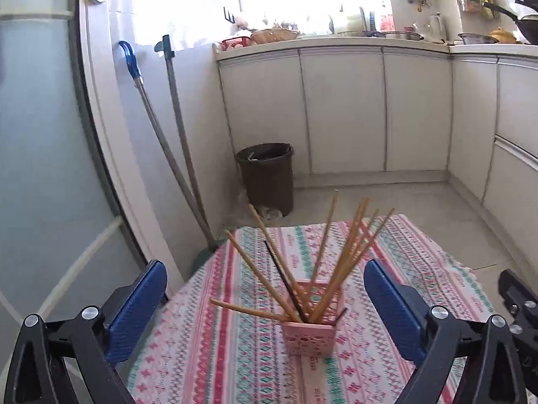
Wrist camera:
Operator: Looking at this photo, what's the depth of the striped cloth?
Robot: 0.286 metres
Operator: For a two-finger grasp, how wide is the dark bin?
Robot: 0.218 metres
